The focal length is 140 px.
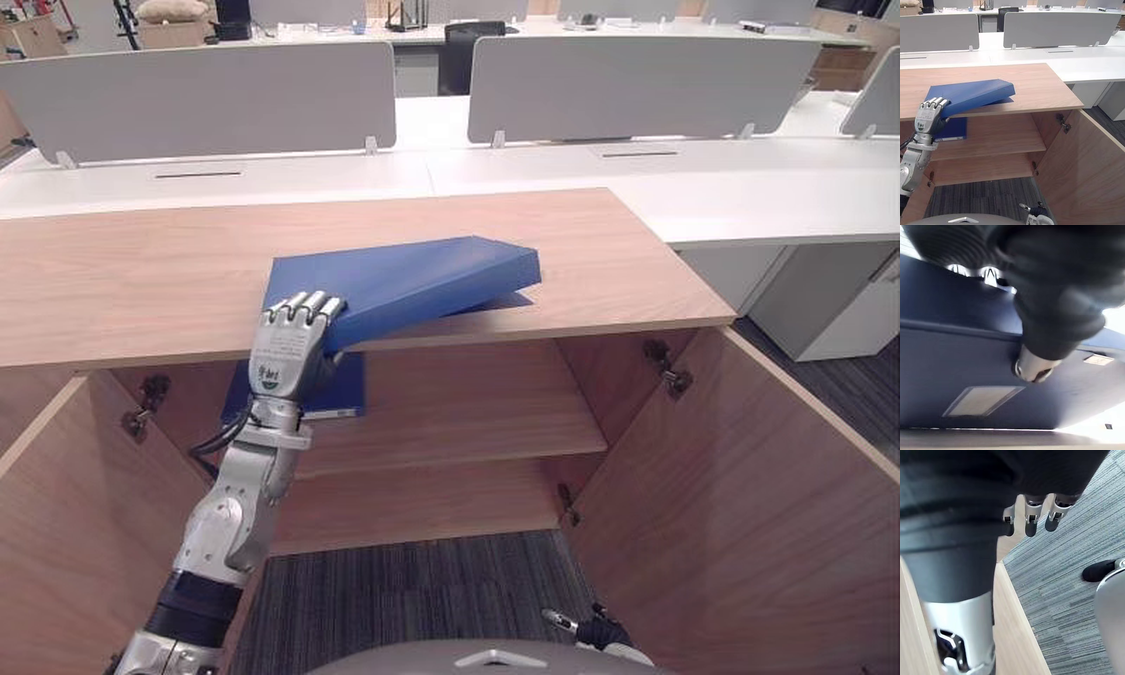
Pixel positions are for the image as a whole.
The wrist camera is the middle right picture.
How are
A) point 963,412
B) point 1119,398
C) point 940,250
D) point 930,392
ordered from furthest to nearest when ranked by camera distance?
1. point 1119,398
2. point 963,412
3. point 930,392
4. point 940,250

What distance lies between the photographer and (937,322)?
0.07m

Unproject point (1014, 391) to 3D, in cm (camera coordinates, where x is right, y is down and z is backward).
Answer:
(0.2, 4.9, -12.6)

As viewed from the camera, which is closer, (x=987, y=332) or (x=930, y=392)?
(x=987, y=332)

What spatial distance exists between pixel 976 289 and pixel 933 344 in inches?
1.64

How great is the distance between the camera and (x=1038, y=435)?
199mm

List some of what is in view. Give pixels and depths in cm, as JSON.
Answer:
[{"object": "pale rectangular label", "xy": [983, 400], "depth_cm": 12.6}]

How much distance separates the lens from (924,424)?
148mm

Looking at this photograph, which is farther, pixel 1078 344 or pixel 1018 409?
pixel 1018 409

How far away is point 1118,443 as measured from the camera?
169mm

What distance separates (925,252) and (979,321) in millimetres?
45

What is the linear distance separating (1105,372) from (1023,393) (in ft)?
0.24

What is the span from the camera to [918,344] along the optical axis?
7.1 cm

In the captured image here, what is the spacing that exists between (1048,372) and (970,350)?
0.168 feet

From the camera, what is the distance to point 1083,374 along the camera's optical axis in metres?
0.12

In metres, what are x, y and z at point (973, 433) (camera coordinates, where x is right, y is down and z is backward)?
(-0.047, 0.115, -0.163)

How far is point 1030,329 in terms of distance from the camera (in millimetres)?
71

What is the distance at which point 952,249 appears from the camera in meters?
0.07
